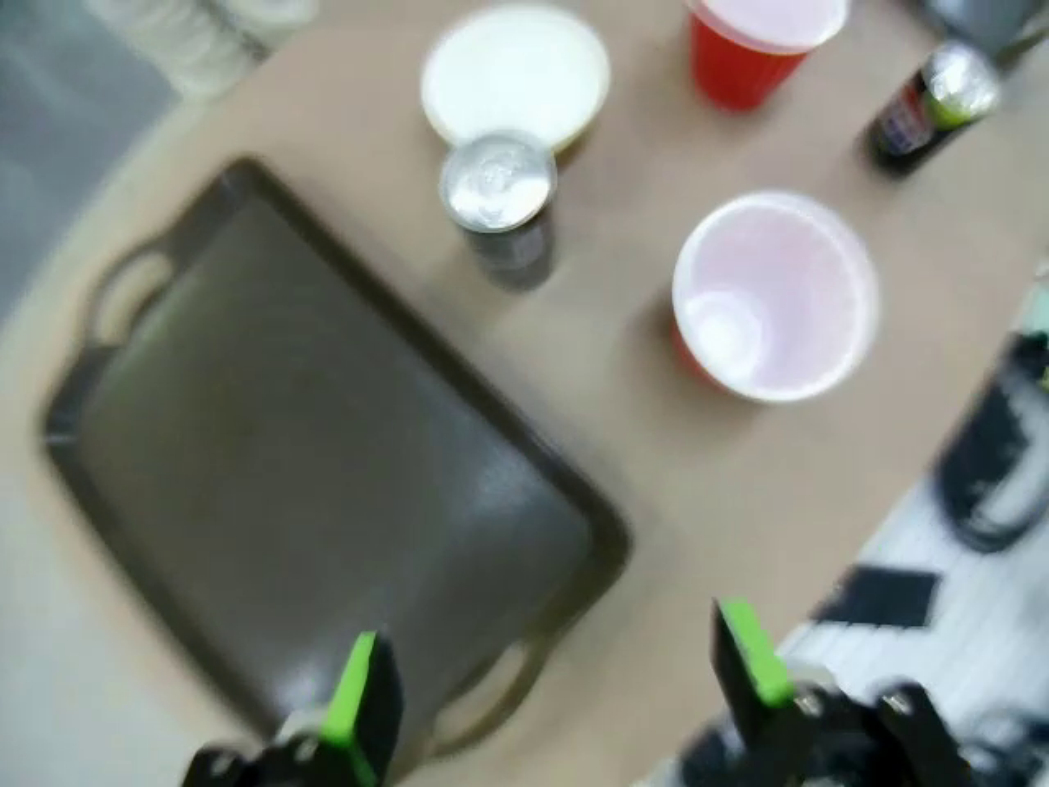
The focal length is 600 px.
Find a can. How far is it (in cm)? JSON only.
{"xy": [497, 179], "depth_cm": 26.0}
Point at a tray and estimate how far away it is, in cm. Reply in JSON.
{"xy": [292, 466], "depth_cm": 36.8}
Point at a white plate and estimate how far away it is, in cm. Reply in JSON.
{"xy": [526, 69], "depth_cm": 33.0}
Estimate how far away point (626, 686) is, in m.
0.351
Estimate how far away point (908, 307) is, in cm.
35.9
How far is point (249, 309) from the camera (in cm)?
37.7
